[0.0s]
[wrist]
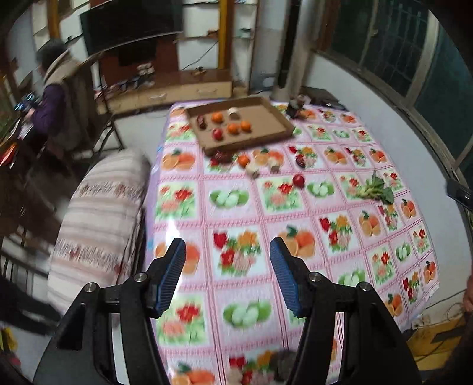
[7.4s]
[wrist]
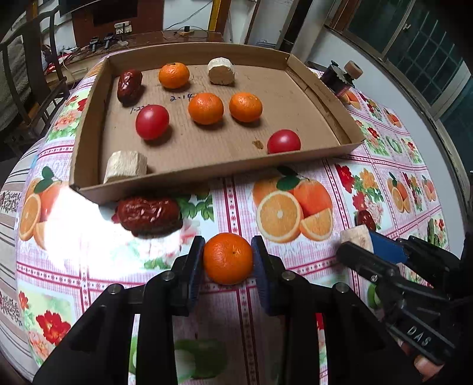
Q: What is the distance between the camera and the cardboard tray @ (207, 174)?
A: About 5.3 inches from the camera.
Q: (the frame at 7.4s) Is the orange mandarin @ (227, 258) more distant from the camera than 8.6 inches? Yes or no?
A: No
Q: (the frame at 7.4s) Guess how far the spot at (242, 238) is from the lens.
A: 4.5 inches, roughly.
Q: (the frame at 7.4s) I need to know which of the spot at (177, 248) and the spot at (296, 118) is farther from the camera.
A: The spot at (296, 118) is the farther one.
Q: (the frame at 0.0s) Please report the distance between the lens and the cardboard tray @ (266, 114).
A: 23.7 inches, roughly.
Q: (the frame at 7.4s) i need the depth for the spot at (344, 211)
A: The spot at (344, 211) sits about 6.6 inches away.
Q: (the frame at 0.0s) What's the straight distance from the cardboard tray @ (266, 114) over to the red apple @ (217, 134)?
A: Straight line: 9.4 inches.
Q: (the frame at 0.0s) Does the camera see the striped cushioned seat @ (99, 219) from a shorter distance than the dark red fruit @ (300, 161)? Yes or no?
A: No
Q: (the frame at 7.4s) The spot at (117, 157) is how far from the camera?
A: Depth: 4.2 inches.
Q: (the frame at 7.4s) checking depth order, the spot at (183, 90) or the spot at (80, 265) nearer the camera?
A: The spot at (80, 265), by the look of it.
